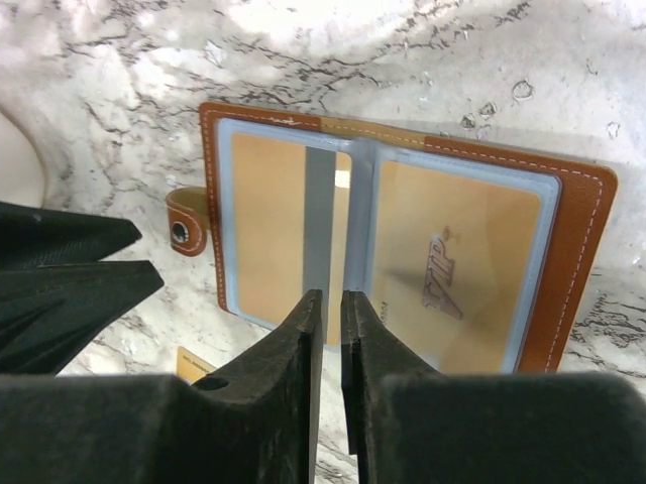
**Question:** Is the point at column 119, row 66 less than 90 millimeters away from where the picture was taken? Return a boolean.
**Answer:** false

**Question:** distance from camera to the point at column 531, row 63 (mm)? Number only.
**Answer:** 126

**Question:** The point at column 127, row 111 is how far from the camera (mm)? Number only.
**Answer:** 220

